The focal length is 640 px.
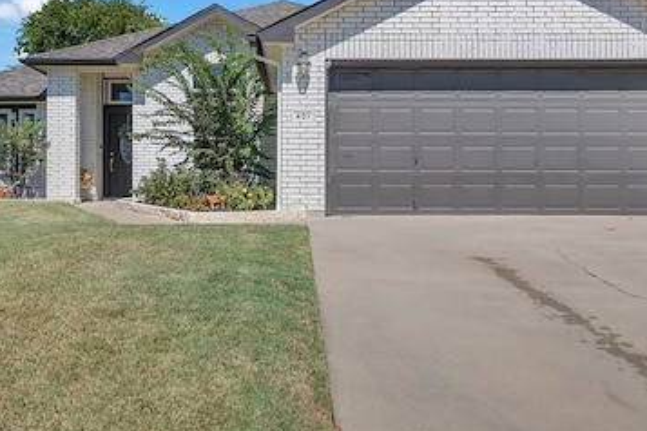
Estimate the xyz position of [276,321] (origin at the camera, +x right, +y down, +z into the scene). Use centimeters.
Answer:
(-36, 78, 479)

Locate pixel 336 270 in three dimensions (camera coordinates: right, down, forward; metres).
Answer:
(0.12, 0.56, 6.75)

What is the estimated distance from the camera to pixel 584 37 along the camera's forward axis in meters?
11.1

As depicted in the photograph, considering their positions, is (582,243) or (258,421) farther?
(582,243)

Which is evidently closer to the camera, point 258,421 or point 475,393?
point 258,421

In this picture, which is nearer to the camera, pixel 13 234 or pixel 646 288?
pixel 646 288

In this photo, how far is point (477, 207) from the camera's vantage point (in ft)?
37.0

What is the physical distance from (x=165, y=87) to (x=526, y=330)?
38.1ft

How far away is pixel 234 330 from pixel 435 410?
1.52m

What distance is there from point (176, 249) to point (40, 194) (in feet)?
36.7

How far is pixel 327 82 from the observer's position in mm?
11010

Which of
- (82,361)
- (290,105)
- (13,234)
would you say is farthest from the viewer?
(290,105)

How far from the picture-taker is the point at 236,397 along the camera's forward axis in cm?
343

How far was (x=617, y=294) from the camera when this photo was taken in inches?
239

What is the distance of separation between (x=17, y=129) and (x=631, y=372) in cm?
1569

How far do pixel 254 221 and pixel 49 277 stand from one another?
4.71m

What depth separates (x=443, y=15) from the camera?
36.4 ft

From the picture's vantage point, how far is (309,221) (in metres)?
10.3

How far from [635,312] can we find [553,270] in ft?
4.86

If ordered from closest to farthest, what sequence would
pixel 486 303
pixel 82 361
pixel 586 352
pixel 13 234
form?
pixel 82 361, pixel 586 352, pixel 486 303, pixel 13 234

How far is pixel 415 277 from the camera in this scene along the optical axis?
656 centimetres

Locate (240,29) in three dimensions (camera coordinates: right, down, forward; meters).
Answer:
(-1.95, -4.33, 14.59)

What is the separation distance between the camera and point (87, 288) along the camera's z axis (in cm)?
538
